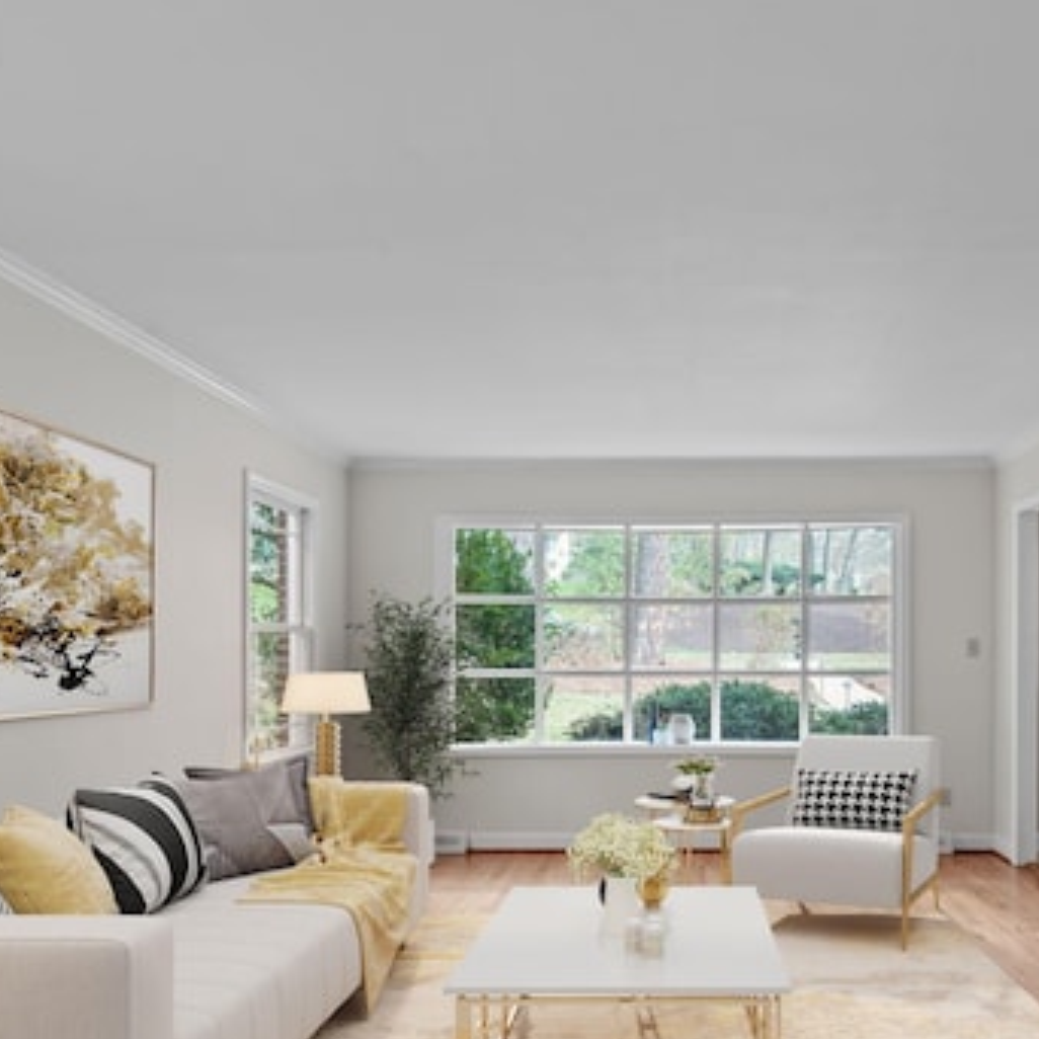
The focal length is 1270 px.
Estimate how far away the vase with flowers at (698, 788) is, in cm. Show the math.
Edge pixels: (696, 756), (697, 821)
True size ≈ 31.7 cm
Size in pixels = √((697 - 696)² + (821 - 756)²) = 65 px
Depth = focal length · true size / size in pixels = 1270 · 31.7 / 65 = 619.4 cm
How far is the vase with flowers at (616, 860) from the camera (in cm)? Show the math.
Edge pixels: (567, 853), (678, 853)
True size ≈ 32.6 cm
Size in pixels = 678 - 567 = 111 px
Depth = focal length · true size / size in pixels = 1270 · 32.6 / 111 = 373.0 cm
